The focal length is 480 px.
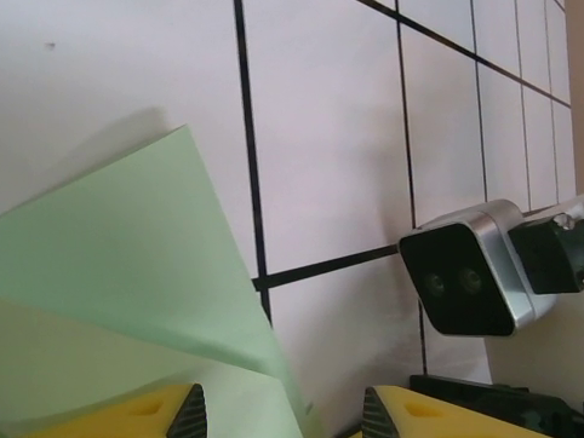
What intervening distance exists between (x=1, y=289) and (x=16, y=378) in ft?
0.055

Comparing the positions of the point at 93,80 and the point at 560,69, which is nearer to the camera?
the point at 93,80

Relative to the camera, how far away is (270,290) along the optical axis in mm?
141

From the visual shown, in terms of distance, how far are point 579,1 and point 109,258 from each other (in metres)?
0.647

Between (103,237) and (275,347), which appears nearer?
(103,237)

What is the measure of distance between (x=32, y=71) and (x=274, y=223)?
7.5cm

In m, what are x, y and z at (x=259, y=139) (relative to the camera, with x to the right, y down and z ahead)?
(-0.009, -0.023, 0.140)

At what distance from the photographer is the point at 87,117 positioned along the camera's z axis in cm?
10.0

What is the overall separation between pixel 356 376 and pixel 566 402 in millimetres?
70

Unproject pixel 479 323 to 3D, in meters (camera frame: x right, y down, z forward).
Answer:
(0.064, 0.036, 0.164)

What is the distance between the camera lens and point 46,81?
0.307 ft

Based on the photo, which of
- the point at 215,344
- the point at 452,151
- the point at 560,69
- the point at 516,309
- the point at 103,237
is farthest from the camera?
the point at 560,69

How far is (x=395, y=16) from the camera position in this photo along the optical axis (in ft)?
0.694

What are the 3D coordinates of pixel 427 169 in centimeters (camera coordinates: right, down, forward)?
(6.4, -2.3, 22.8)

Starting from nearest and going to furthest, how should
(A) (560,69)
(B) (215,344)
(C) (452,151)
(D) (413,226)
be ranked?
(B) (215,344) → (D) (413,226) → (C) (452,151) → (A) (560,69)

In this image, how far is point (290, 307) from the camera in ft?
0.481

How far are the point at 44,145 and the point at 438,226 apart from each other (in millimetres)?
124

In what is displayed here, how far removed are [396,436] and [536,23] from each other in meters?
0.439

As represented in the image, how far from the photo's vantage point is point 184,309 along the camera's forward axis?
11.6 centimetres

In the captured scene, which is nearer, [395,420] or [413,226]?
[395,420]

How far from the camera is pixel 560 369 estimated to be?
160mm

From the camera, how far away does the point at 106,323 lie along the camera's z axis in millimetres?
100

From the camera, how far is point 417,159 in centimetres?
22.1
